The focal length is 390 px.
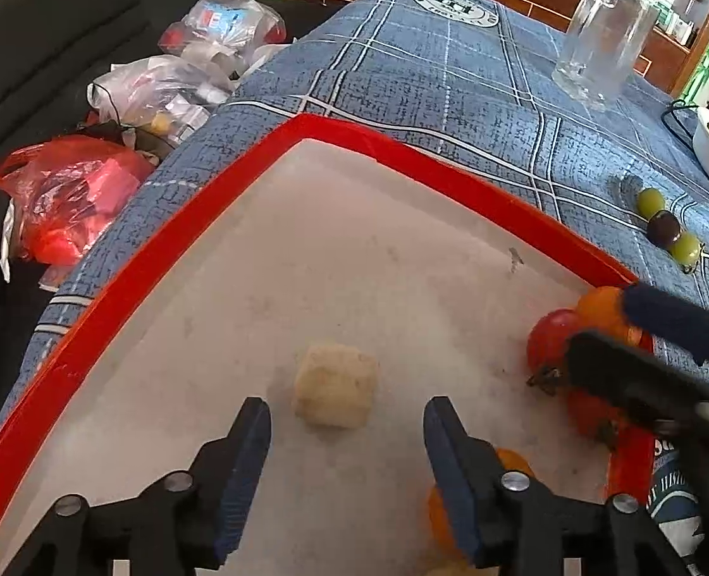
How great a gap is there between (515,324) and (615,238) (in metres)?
0.129

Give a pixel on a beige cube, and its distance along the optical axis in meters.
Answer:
(336,377), 0.123 meters

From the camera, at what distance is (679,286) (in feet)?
0.685

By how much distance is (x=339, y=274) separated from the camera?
163mm

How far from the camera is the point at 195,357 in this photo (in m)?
0.132

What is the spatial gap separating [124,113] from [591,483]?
781 mm

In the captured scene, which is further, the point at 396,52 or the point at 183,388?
the point at 396,52

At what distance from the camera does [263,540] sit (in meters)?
0.103

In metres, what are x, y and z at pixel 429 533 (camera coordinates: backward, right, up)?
(-0.112, 0.026, -0.083)

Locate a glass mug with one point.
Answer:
(600, 50)

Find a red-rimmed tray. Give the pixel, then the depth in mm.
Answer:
(126, 296), 120 mm

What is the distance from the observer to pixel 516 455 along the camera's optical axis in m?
0.108

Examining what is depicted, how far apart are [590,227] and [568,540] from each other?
0.702 ft

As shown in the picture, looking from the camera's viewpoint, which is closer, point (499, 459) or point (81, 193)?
point (499, 459)

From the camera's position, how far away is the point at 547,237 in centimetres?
17.4

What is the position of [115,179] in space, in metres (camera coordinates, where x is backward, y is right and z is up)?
(-0.466, -0.339, 0.159)

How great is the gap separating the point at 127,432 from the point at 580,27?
435 millimetres

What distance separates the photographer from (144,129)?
57.4 centimetres

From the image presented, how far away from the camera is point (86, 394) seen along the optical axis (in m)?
0.109

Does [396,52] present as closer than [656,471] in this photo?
No
